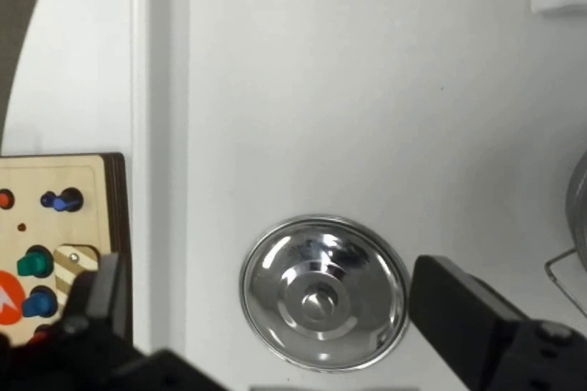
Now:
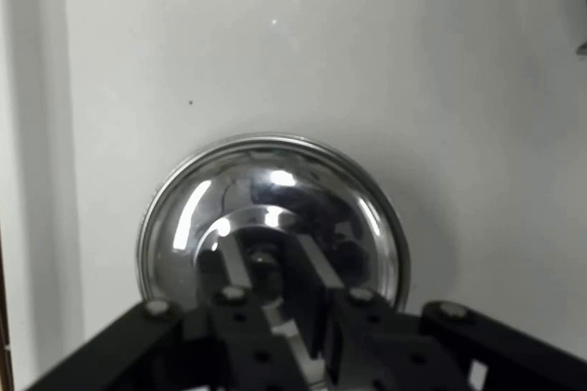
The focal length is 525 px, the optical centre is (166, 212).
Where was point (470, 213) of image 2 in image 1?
hidden
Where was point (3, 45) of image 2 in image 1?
[145, 204]
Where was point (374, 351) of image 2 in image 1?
on the gripper
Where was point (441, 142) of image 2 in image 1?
hidden
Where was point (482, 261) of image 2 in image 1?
hidden
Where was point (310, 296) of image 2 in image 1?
on the gripper
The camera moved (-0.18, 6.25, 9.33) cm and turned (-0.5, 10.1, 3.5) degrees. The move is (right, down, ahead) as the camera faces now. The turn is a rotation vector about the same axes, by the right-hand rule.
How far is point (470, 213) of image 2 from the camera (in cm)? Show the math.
Match in image 1: hidden, so can't triangulate
Estimated depth: about 20.6 cm
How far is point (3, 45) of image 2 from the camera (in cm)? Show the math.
Match in image 1: (145, 204)
Lens distortion: small
Without the rotation = (145, 204) rotated by (0.5, -10.1, -3.5) degrees = (50, 203)
Disparity in y = 203 - 45 = 158 px
Pixels from centre = 203 - 212 = -9 px
Depth = (focal length * move down - pixels from centre * move ahead) / disparity = (525 * 6.25 - (-9) * 9.33) / 158 = (3281.25 - (-83.97)) / 158 = 3365.22 / 158 = 21.3 cm
